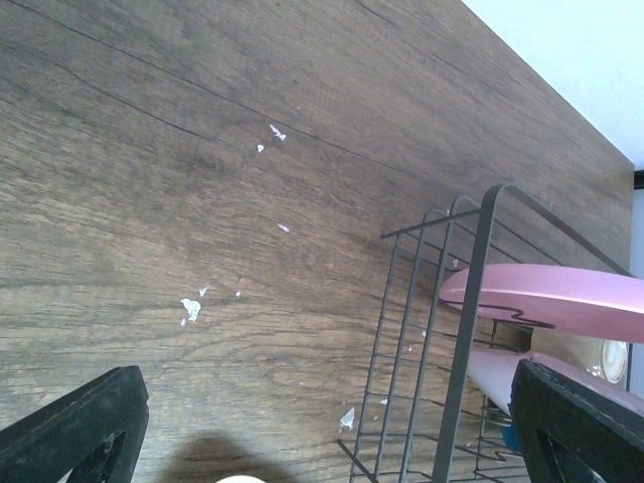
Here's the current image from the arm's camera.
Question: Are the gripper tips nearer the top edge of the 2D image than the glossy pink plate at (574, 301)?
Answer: no

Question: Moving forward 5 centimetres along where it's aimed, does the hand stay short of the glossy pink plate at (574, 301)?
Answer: yes

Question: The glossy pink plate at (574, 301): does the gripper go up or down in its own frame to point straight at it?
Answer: down

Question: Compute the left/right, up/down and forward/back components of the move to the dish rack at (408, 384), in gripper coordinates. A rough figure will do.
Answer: right: 8 centimetres, down: 20 centimetres, forward: 21 centimetres

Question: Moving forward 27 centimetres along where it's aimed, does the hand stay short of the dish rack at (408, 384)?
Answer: no

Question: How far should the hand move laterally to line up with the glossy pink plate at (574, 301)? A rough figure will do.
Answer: right: 15 centimetres

